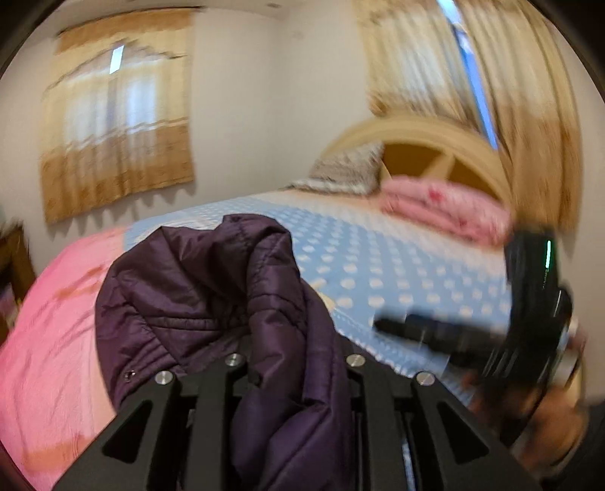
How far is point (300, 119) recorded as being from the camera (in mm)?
1880

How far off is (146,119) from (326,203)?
5.361ft

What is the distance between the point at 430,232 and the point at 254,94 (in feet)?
7.165

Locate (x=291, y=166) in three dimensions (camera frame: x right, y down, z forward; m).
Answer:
(-0.036, -0.899, 2.133)

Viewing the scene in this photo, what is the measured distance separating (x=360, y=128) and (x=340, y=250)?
1.147 meters

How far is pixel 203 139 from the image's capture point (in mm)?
1755

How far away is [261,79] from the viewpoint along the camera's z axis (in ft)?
6.110

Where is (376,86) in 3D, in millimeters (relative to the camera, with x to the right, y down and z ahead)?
(481, -1013, 1015)

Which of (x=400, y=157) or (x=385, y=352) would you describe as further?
(x=400, y=157)

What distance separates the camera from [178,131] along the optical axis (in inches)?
60.84

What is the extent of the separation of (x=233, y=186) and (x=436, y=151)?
69.38 inches

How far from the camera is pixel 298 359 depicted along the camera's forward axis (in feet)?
0.248

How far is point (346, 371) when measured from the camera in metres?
0.074

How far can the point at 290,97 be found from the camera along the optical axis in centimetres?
189.6

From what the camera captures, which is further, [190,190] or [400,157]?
[190,190]

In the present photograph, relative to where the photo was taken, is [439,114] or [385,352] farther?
[439,114]

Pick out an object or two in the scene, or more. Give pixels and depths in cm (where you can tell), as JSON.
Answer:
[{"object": "pink sheet", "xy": [49, 321]}, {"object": "grey pillow", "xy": [344, 170], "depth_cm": 134.0}, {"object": "folded pink blanket", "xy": [446, 208], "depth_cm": 60.2}, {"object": "dark purple quilted jacket", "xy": [197, 287]}, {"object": "wooden headboard", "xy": [416, 140], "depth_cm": 93.8}]

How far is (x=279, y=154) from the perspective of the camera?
2.260 m
